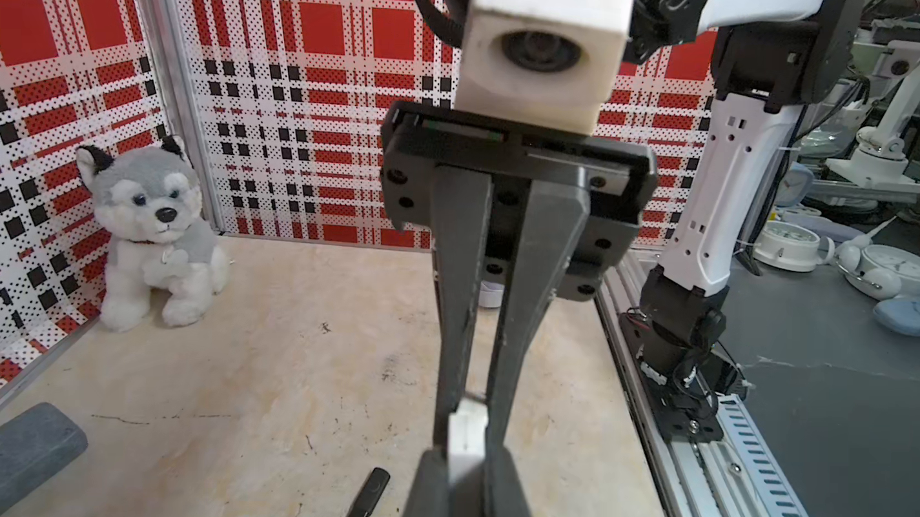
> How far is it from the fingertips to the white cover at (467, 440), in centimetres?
0.7
